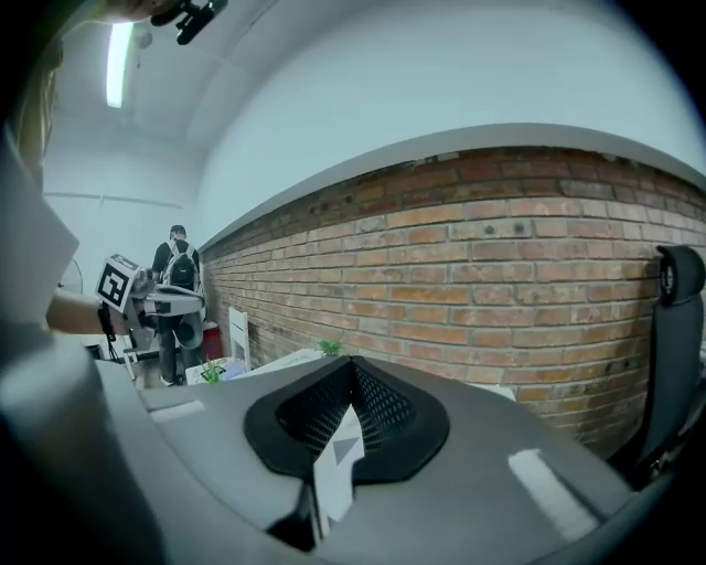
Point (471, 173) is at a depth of 38 cm.
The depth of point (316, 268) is 69 cm.
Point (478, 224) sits 38 cm from the camera.
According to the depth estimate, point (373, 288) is 55 cm from the camera.
